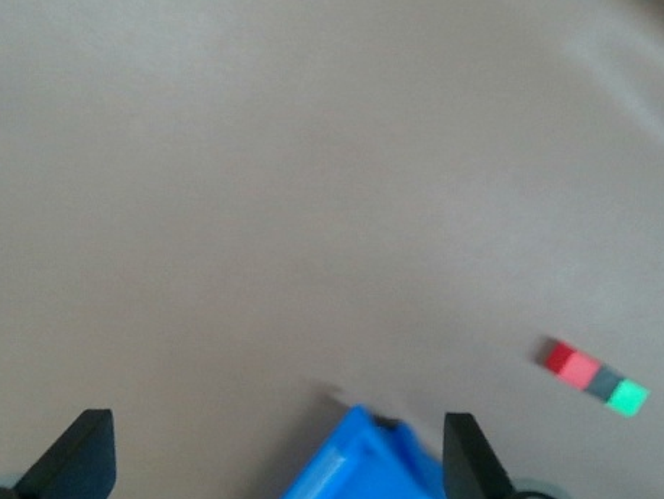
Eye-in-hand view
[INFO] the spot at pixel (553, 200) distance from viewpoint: 58.8 cm
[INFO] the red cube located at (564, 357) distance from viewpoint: 61.7 cm
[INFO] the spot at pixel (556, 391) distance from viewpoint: 62.8 cm
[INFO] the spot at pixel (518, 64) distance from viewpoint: 55.7 cm
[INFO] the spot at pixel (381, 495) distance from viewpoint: 64.6 cm
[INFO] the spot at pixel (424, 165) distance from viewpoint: 57.5 cm
